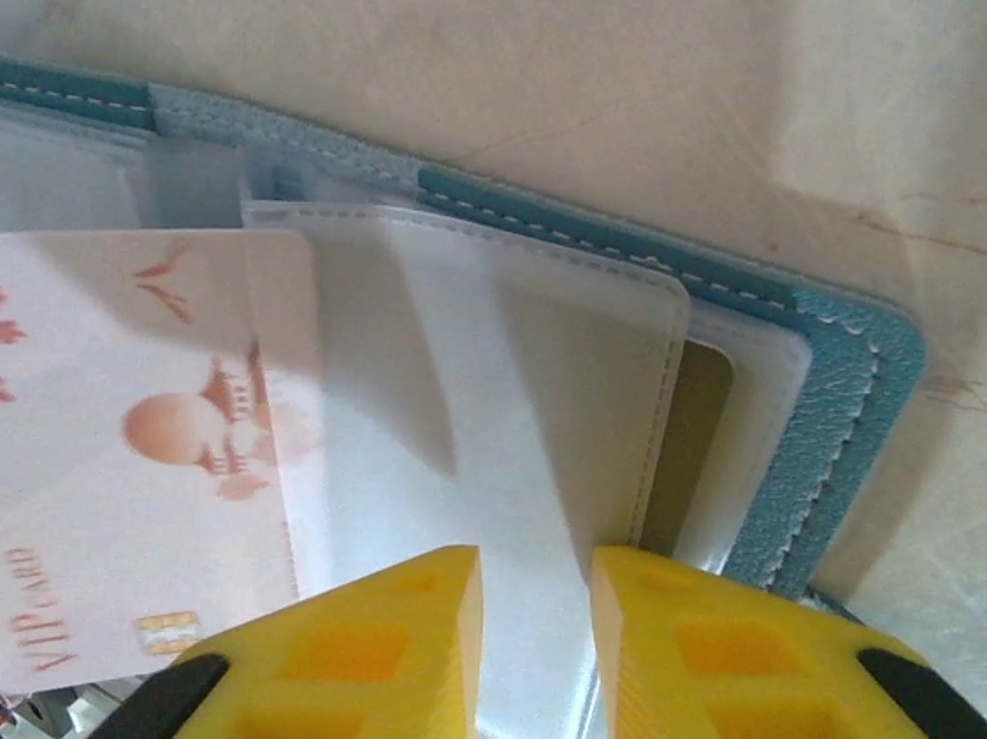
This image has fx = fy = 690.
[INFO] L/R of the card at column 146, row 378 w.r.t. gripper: Left.
